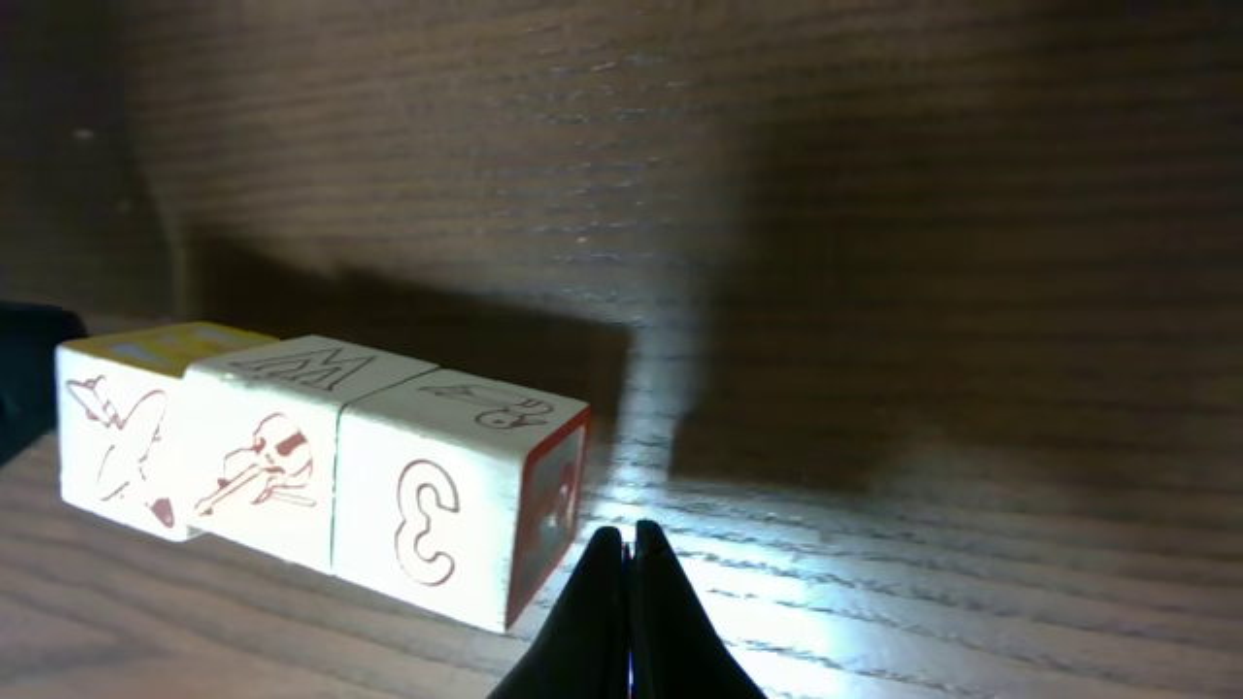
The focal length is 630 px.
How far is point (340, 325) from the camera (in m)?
0.125
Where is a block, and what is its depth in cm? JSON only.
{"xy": [463, 445], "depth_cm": 8.5}
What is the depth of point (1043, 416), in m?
0.092
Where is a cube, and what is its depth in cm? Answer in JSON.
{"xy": [268, 391], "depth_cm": 9.4}
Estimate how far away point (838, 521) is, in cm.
10.4
